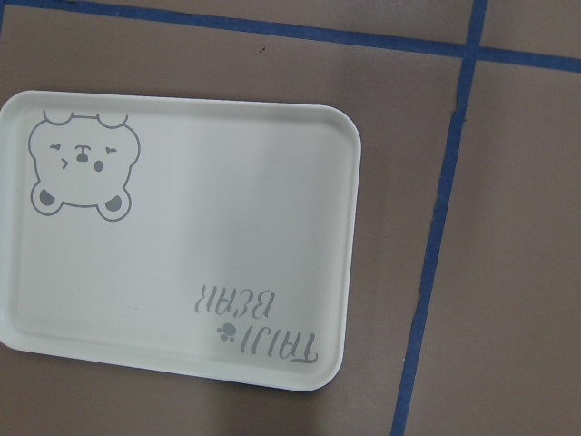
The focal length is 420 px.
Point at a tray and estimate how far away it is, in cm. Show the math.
Position in the image: (176, 231)
Edges: (168, 370), (181, 99)
Apparent span = sqrt((181 - 168)^2 + (370 - 99)^2) = 271 px
Actual span: about 22.3 cm
Depth = focal length * actual span / apparent span = 420 * 22.3 / 271 = 34.6 cm
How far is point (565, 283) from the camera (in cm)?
31.1
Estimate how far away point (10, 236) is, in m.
0.367
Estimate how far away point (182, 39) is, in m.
0.345
